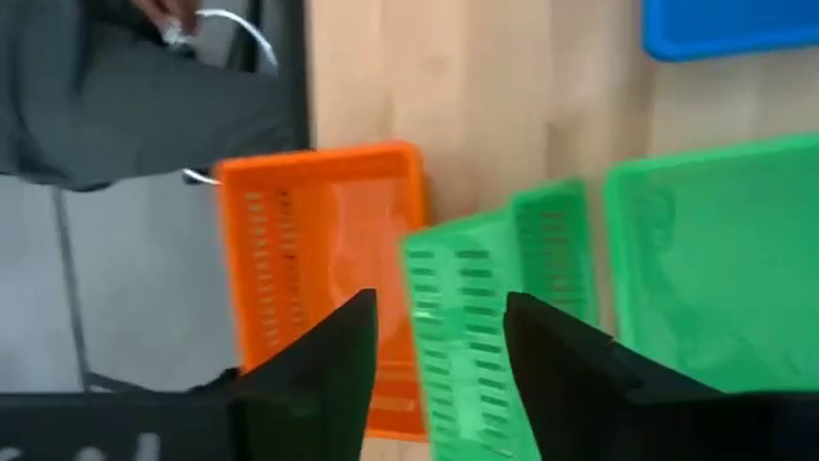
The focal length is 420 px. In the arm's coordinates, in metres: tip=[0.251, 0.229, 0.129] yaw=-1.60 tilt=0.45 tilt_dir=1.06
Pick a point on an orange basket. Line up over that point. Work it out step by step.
Orange basket: at (320, 256)
Where the gripper would land: (520, 232)
Gap right in the picture ≈ -0.125 m
Gap up in the picture ≈ -0.023 m
Picture right, in the arm's axes = (cos(yaw), sin(yaw)) = (cos(-1.60), sin(-1.60)) = (-0.029, -1.000)
Picture up, in the arm's axes = (-sin(yaw), cos(yaw)) = (1.000, -0.029)
Move = gap right * picture right + gap up * picture up = -0.125 * (-0.029, -1.000) + (-0.023) * (1.000, -0.029) = (-0.019, 0.126) m
New position = tip + move = (0.251, 0.229) + (-0.019, 0.126) = (0.232, 0.355) m
Distance to move = sqrt((-0.019)^2 + 0.126^2) = 0.127 m
Lined up already (within 0.02 m)? 0.127 >= 0.02, so no
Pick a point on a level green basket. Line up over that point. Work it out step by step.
Level green basket: at (718, 256)
Where the gripper would land: (520, 232)
Gap right in the picture ≈ 0.092 m
Gap up in the picture ≈ -0.006 m
Picture right, in the arm's axes = (cos(yaw), sin(yaw)) = (cos(-1.60), sin(-1.60)) = (-0.029, -1.000)
Picture up, in the arm's axes = (-sin(yaw), cos(yaw)) = (1.000, -0.029)
Move = gap right * picture right + gap up * picture up = 0.092 * (-0.029, -1.000) + (-0.006) * (1.000, -0.029) = (-0.009, -0.092) m
New position = tip + move = (0.251, 0.229) + (-0.009, -0.092) = (0.242, 0.137) m
Distance to move = sqrt((-0.009)^2 + (-0.092)^2) = 0.092 m
Lined up already (within 0.02 m)? 0.092 >= 0.02, so no
